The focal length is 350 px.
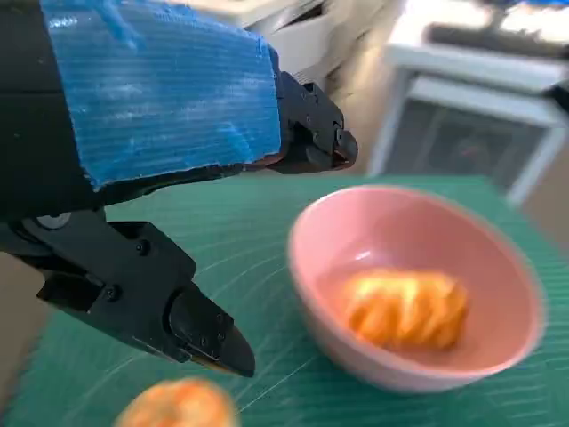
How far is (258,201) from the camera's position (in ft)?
1.511

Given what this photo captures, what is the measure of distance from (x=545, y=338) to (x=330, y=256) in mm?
225

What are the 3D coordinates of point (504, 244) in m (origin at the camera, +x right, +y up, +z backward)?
(0.200, -0.026, -0.312)

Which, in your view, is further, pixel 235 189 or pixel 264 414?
pixel 235 189

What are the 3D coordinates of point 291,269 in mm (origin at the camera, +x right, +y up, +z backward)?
(9, -59, -378)

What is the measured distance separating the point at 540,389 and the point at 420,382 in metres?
0.165

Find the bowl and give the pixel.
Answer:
(418,365)

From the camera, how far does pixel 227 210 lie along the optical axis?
44.4 centimetres

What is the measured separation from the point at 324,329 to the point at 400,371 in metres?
0.056

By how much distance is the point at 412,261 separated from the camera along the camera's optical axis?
36.5cm

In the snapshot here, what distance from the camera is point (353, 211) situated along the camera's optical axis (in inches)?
13.60

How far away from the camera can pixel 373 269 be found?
0.364 meters

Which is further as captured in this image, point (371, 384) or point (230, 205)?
point (230, 205)

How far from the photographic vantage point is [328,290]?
326 mm

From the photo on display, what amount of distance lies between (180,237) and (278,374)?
7.62 inches

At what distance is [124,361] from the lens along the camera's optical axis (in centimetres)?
29.0

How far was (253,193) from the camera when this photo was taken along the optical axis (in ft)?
1.551

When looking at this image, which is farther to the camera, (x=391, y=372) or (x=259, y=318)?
(x=259, y=318)
